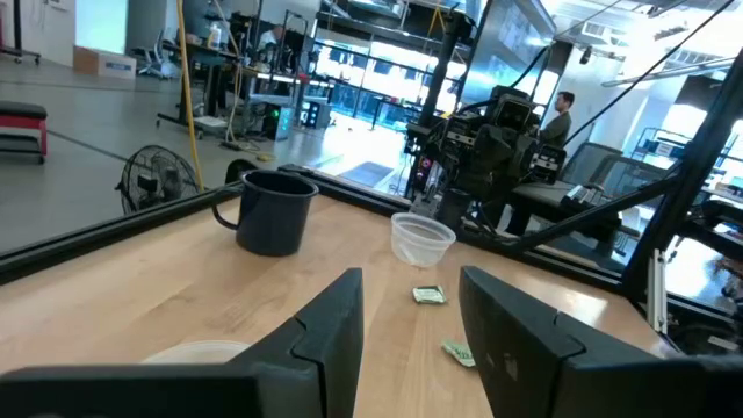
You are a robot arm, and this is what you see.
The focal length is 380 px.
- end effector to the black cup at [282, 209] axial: 34.5 centimeters
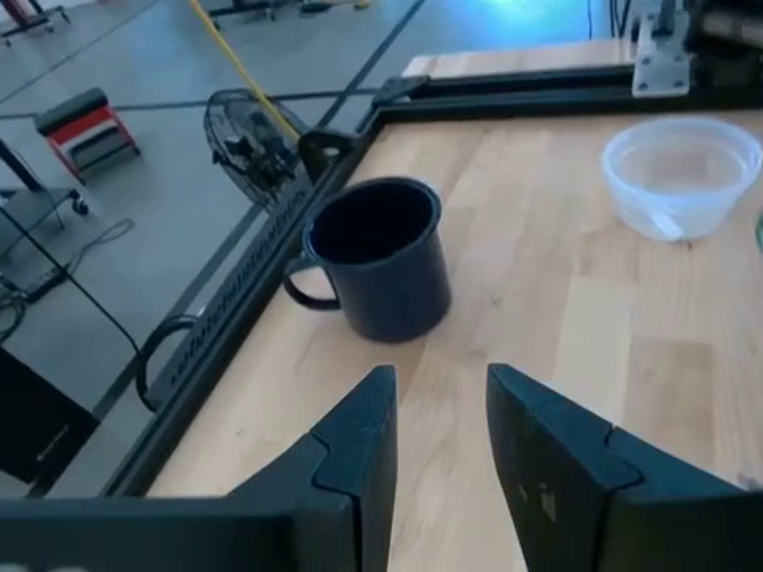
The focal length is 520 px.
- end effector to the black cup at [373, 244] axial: 31.2 centimeters
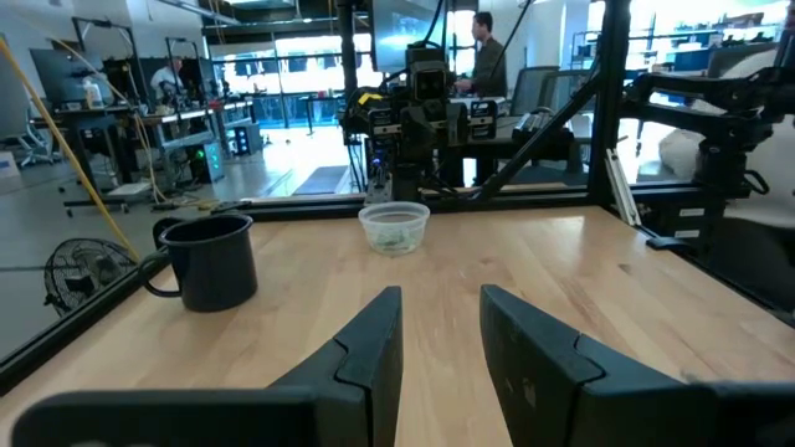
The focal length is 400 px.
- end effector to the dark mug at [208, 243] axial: 30.6 centimeters
